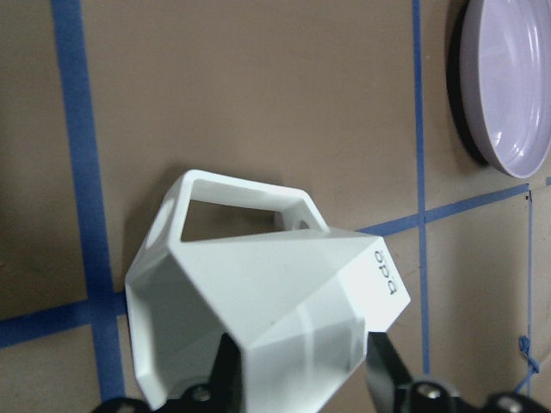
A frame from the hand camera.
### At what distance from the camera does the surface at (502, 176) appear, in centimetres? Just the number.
40.7

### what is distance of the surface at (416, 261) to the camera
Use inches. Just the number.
12.1

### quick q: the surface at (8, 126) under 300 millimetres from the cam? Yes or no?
Yes.

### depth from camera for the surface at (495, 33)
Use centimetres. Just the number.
37.0

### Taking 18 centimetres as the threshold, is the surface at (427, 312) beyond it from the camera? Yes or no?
Yes.

